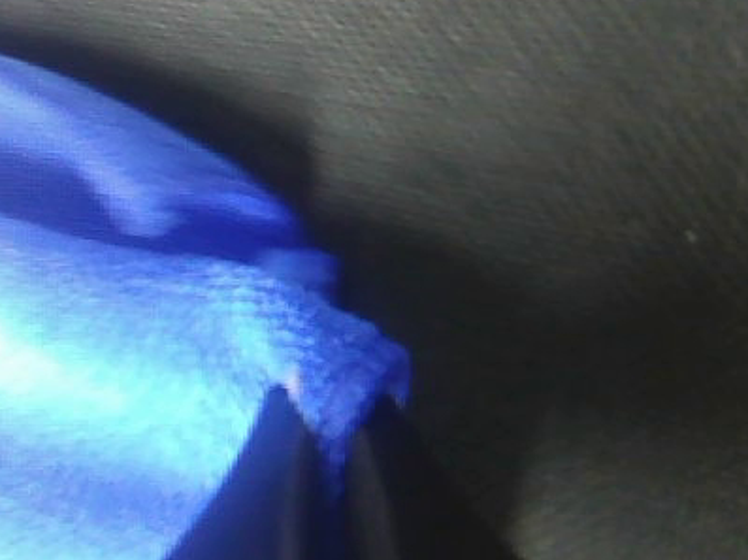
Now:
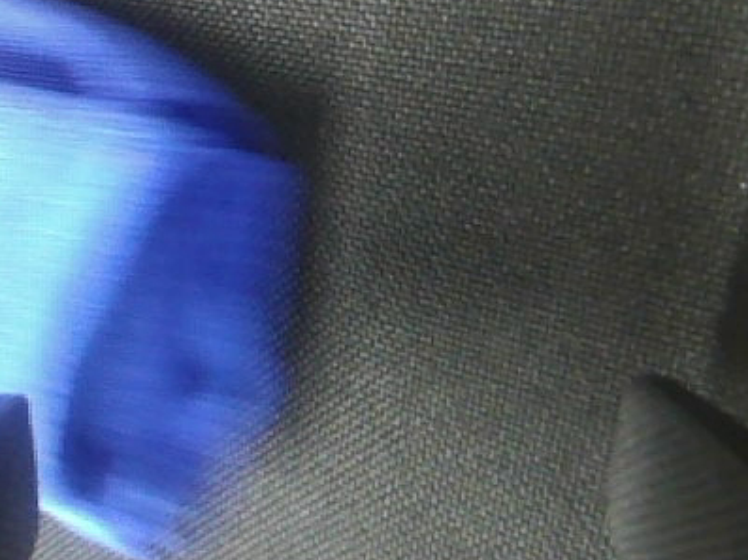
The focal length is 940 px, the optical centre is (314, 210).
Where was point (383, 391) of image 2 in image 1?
hidden
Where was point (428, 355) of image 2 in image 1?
hidden
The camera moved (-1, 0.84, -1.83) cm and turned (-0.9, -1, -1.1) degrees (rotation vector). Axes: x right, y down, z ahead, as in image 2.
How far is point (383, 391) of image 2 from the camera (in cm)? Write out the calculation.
Match in image 1: hidden, so can't triangulate
Depth by eye ≈ 16.4 cm
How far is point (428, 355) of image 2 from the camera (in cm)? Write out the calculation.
Match in image 1: hidden, so can't triangulate
Depth by eye ≈ 15.8 cm
